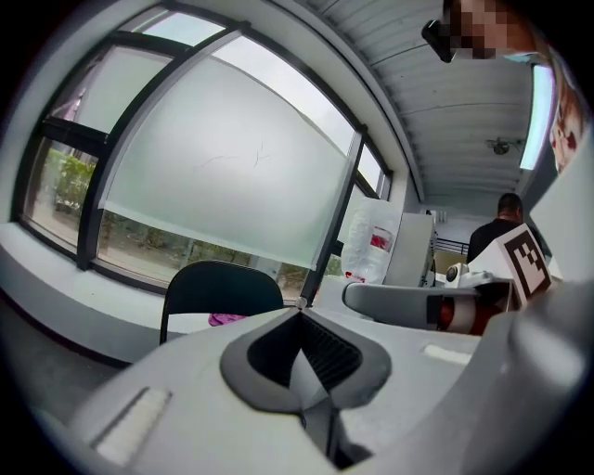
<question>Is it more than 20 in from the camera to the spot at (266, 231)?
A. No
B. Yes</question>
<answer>B. Yes</answer>
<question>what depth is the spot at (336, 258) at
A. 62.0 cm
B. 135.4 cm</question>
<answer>B. 135.4 cm</answer>
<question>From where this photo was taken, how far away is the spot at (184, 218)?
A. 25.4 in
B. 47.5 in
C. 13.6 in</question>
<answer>A. 25.4 in</answer>
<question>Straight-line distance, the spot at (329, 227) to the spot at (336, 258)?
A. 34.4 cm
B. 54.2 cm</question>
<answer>A. 34.4 cm</answer>
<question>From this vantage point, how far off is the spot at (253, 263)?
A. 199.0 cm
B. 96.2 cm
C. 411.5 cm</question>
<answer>B. 96.2 cm</answer>
